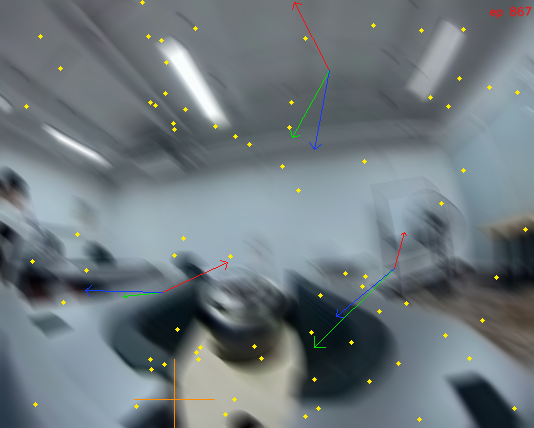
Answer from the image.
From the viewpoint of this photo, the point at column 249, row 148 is 2.67 m away.
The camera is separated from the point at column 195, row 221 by 3.06 m.
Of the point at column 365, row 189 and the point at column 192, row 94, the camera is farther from the point at column 365, row 189.
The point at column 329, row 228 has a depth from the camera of 2.78 m.
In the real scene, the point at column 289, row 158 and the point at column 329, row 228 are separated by 1.47 m, point to point.
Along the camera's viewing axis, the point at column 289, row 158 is 3.09 m out.
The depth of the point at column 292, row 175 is 3.01 m.
